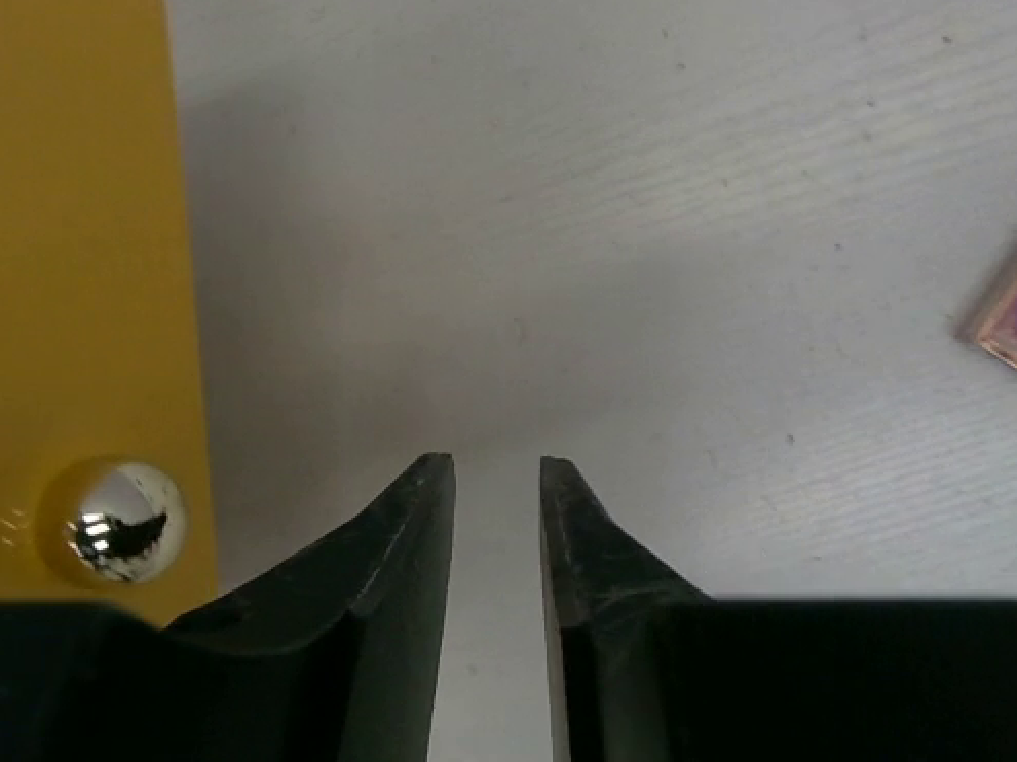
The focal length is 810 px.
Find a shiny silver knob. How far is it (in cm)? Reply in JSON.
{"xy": [124, 518], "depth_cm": 13.2}
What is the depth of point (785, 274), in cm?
23.9
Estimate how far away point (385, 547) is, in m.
0.099
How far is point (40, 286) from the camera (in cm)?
13.3
